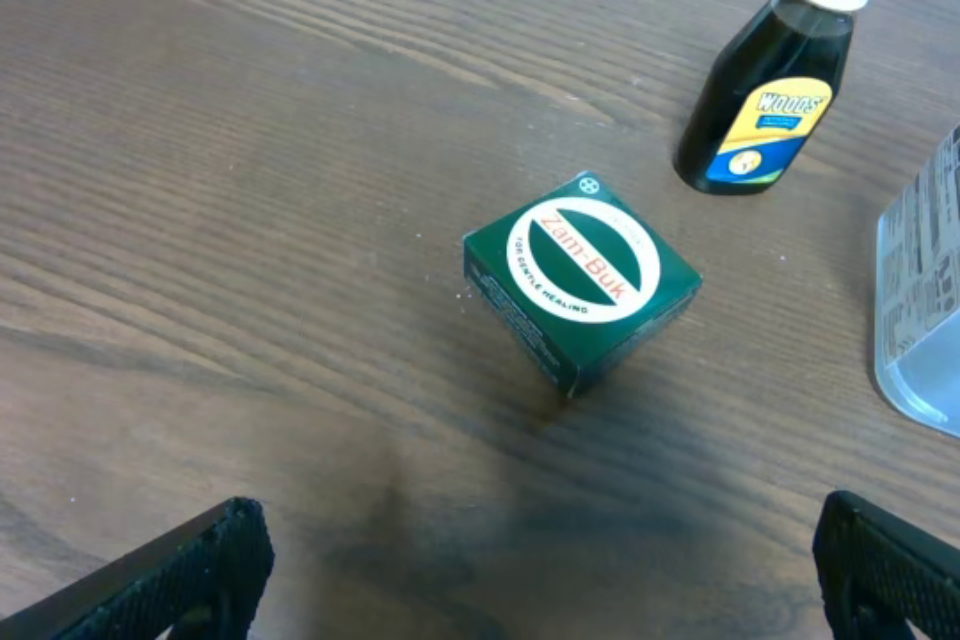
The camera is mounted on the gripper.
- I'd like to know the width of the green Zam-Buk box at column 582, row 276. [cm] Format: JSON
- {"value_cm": 6.5}
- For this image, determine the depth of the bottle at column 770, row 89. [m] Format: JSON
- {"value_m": 0.222}
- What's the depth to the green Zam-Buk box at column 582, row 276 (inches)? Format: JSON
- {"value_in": 8.1}
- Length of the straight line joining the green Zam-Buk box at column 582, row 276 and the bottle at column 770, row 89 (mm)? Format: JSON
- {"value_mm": 106}
